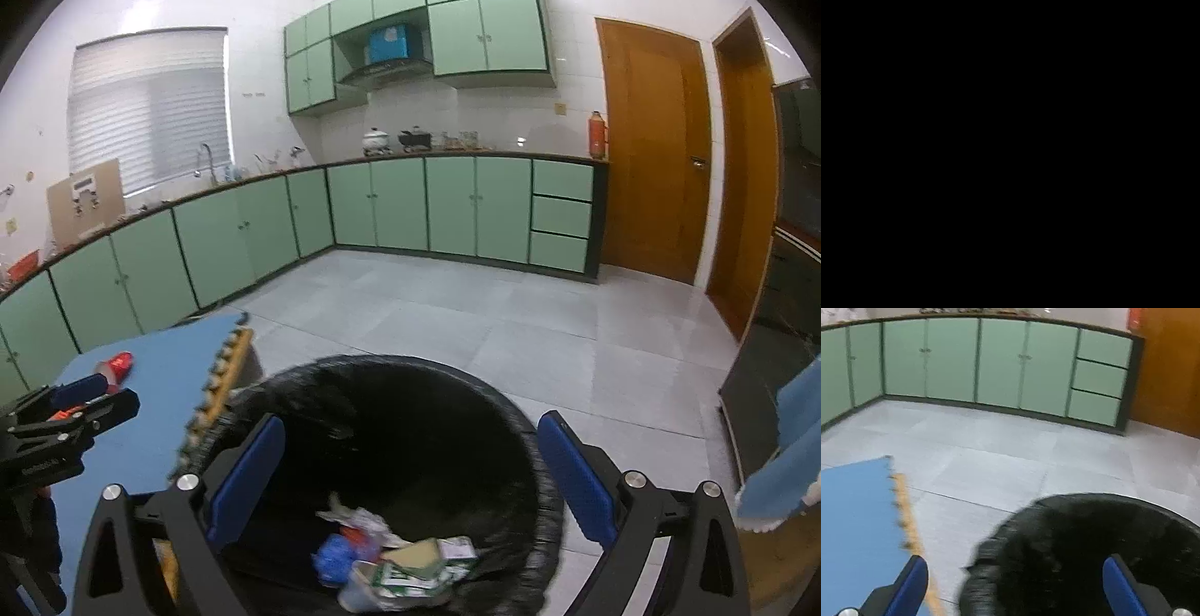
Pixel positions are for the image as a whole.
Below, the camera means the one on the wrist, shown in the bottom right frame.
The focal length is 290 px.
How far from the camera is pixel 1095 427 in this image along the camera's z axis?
82.12 inches

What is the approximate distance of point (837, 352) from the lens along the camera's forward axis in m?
1.734

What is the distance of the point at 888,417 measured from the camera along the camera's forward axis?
2044 mm

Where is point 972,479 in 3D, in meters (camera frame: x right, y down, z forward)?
(-0.182, 0.082, 1.362)

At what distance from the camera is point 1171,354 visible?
7.053 ft

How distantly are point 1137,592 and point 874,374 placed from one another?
8.677 ft

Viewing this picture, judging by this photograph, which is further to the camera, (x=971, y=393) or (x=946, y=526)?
(x=971, y=393)

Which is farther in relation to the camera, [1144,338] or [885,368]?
[885,368]

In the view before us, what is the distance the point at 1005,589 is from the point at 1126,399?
1.969 m

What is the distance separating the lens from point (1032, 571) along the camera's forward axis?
0.994ft

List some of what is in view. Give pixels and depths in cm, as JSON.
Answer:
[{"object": "blue foam mat", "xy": [828, 517], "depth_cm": 30.5}, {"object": "black bag", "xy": [1107, 536], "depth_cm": 37.0}]

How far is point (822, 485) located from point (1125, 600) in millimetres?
431

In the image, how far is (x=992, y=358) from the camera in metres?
2.060

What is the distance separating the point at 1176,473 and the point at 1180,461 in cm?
23.7

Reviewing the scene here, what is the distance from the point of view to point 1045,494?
4.260 ft

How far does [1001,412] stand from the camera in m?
2.248

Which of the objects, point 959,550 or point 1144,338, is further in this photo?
point 1144,338

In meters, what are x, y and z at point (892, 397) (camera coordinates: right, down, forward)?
(-1.089, -0.620, 2.441)
